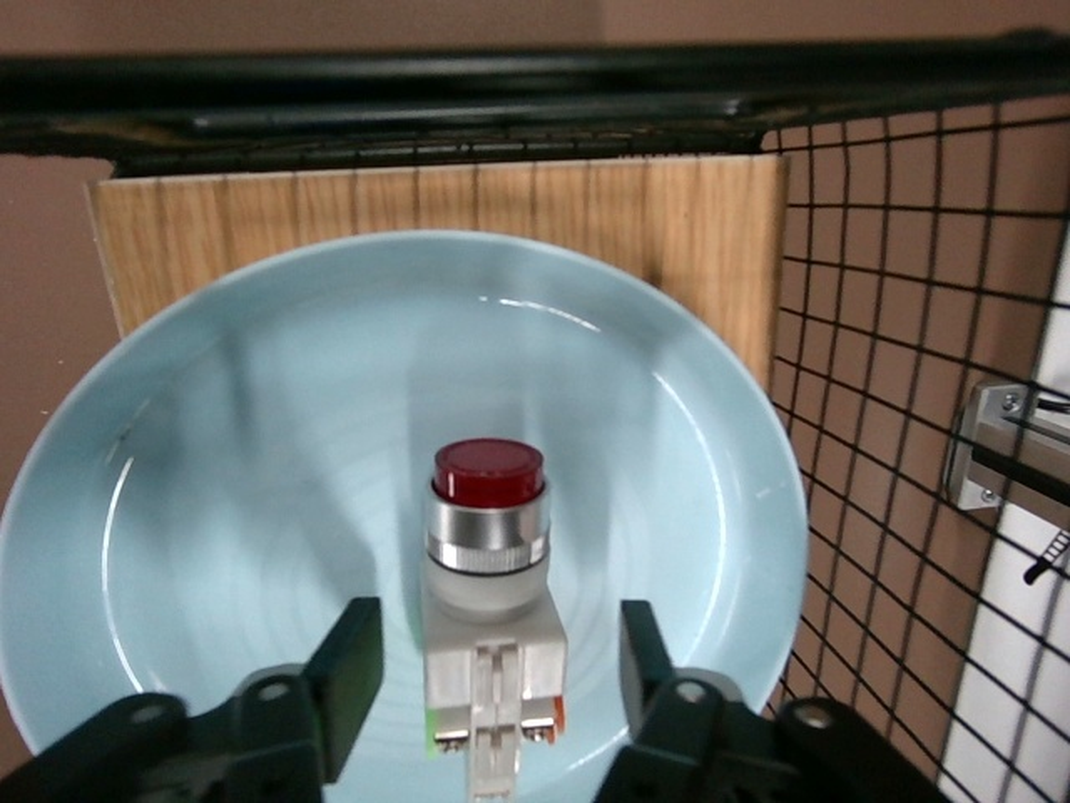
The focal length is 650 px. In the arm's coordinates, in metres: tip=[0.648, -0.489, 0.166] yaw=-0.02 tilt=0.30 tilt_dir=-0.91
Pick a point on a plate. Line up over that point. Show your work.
Plate: pixel (216, 501)
Going straight down, the gripper lands at: (499, 653)
Gap right in the picture ≈ -0.062 m
Gap up in the picture ≈ 0.047 m
Picture right, in the arm's axes = (cos(yaw), sin(yaw)) = (cos(-0.02), sin(-0.02)) = (1.000, -0.020)
Picture up, in the arm's axes = (-sin(yaw), cos(yaw)) = (0.020, 1.000)
Move = gap right × picture right + gap up × picture up = -0.062 × (1.000, -0.020) + 0.047 × (0.020, 1.000) = (-0.061, 0.048) m
New position = tip + move = (0.648, -0.489) + (-0.061, 0.048) = (0.587, -0.441) m
Distance to move = √((-0.061)² + 0.048²) = 0.078 m
Lined up before the move (within 0.02 m)? 0.078 ≥ 0.02, so no
